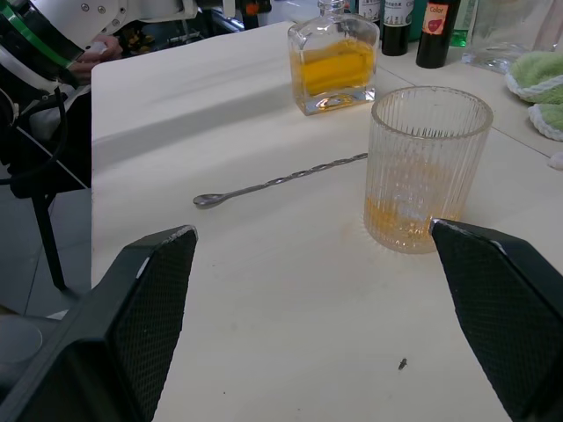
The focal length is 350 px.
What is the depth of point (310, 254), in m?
0.26
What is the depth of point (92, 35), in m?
0.29
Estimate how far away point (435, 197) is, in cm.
21.1
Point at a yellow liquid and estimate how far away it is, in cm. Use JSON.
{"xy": [339, 66], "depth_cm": 38.3}
